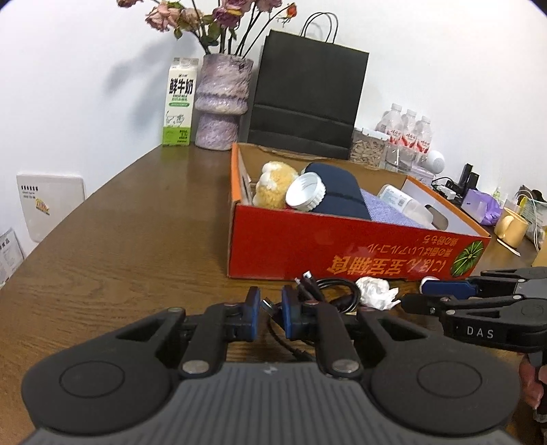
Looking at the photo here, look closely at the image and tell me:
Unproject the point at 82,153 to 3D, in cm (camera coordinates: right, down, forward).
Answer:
(-64.6, -25.9, 67.0)

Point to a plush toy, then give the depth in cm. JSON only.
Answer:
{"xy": [271, 184], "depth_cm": 29.5}

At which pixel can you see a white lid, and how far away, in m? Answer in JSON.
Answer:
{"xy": [306, 192], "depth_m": 0.253}

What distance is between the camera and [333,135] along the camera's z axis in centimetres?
59.6

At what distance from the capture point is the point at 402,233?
210 mm

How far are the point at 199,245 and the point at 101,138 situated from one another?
2.290 feet

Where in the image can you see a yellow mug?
(511, 226)

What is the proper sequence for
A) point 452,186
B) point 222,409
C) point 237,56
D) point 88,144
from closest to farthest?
point 222,409 < point 237,56 < point 88,144 < point 452,186

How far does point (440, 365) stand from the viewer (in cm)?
5.0

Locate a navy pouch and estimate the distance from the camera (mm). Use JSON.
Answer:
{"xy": [336, 192], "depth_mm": 265}

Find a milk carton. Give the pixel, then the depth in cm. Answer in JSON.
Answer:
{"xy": [179, 103], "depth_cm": 54.8}

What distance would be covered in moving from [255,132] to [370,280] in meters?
0.480

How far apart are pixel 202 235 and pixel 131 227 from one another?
8.4 centimetres

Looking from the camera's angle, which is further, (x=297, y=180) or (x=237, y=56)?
(x=237, y=56)

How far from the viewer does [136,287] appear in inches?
7.33

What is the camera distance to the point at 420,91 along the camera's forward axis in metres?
0.629

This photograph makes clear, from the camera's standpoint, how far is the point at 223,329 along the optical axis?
0.277 ft

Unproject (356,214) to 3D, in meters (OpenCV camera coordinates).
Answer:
(0.087, -0.015, 0.252)

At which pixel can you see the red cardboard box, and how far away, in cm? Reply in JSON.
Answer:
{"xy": [342, 246], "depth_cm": 20.9}

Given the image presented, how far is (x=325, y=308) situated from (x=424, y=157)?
0.797 meters

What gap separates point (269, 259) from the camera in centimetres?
20.8

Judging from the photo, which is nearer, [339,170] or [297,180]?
[297,180]

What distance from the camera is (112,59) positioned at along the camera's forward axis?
53.4 centimetres
